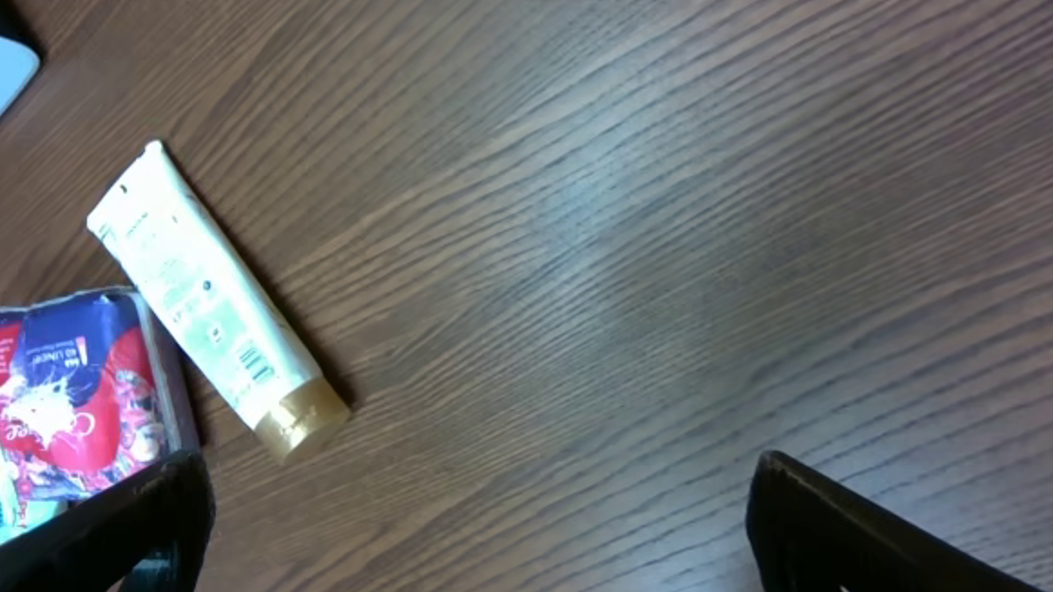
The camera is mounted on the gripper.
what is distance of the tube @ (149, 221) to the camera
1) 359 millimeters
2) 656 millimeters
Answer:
1
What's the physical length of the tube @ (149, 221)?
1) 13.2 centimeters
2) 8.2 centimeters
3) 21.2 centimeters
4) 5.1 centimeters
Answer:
3
